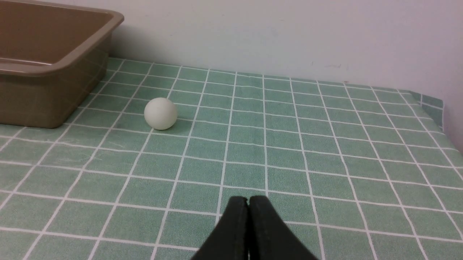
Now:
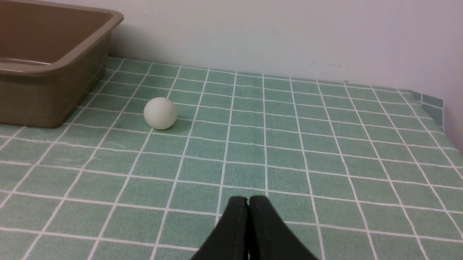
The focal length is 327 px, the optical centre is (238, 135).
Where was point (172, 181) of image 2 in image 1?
[172, 181]
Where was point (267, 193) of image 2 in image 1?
[267, 193]
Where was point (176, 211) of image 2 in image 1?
[177, 211]
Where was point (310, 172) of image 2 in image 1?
[310, 172]
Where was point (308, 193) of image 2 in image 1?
[308, 193]
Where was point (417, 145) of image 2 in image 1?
[417, 145]
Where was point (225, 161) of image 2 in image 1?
[226, 161]
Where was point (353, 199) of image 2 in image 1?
[353, 199]
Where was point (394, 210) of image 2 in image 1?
[393, 210]
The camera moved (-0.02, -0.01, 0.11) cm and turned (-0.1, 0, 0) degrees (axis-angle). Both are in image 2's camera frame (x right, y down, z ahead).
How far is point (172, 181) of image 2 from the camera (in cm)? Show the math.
Match in image 1: (172, 181)
Lens distortion: small
Corrected for the turn = (172, 181) rotated by (0.1, 0, 0) degrees = (172, 180)
Shift in y = 180 - 181 = -1 px, too small to triangulate
Depth by eye ≈ 34.5 cm
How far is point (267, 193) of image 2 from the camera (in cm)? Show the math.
Match in image 1: (267, 193)
Lens distortion: small
Corrected for the turn = (267, 193) rotated by (0.1, 0, 0) degrees = (267, 192)
Shift in y = 192 - 193 = -1 px, too small to triangulate
Depth by eye ≈ 34.4 cm
